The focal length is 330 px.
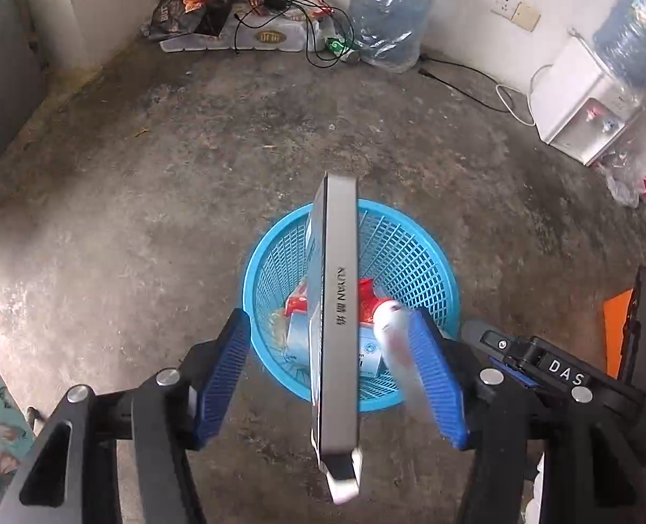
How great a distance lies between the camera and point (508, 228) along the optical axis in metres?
0.703

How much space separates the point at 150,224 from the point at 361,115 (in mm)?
561

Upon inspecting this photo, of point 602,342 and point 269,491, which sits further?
point 602,342

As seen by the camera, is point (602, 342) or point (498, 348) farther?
point (602, 342)

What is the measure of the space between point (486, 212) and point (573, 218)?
0.373 meters

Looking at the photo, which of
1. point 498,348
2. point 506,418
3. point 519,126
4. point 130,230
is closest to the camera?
point 506,418

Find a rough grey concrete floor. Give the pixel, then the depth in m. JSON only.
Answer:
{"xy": [170, 194], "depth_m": 0.607}

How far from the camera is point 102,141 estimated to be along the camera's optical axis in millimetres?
627

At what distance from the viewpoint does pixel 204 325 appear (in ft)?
1.737

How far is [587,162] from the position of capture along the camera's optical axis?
873mm

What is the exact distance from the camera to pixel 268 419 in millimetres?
490

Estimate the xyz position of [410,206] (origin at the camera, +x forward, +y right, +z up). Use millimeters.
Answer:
(677, 189, 118)

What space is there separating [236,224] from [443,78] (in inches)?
32.65

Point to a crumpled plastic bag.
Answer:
[643, 173]

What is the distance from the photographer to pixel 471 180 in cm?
74.0

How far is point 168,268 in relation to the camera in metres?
0.554

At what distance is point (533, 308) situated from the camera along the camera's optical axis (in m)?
0.633

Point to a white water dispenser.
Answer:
[590,114]

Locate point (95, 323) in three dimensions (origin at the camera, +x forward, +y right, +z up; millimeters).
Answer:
(494, -423, -123)

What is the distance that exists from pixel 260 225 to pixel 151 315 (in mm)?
266
